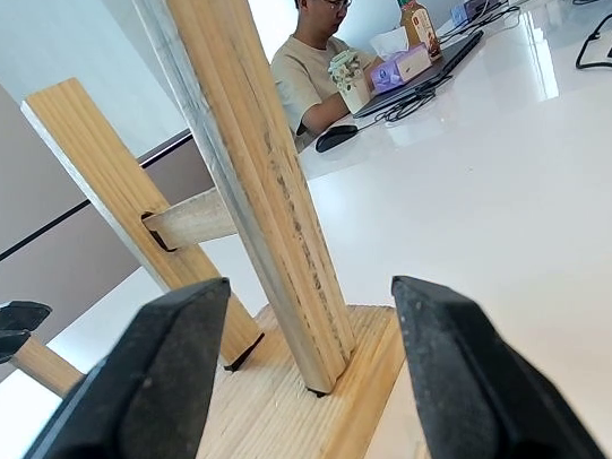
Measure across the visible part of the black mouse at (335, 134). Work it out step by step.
Real size ≈ 10.2 cm
Edges: (315, 145), (355, 125)
Size in pixels = sqrt((355 - 315)^2 + (145 - 125)^2) = 45 px
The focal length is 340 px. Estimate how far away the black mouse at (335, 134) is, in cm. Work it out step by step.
Depth = focal length * real size / size in pixels = 340 * 10.2 / 45 = 77.1 cm
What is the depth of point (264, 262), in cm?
15.1
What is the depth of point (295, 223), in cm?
15.2
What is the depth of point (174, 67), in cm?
11.5
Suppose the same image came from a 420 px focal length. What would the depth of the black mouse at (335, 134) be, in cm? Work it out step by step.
Depth = focal length * real size / size in pixels = 420 * 10.2 / 45 = 95.2 cm
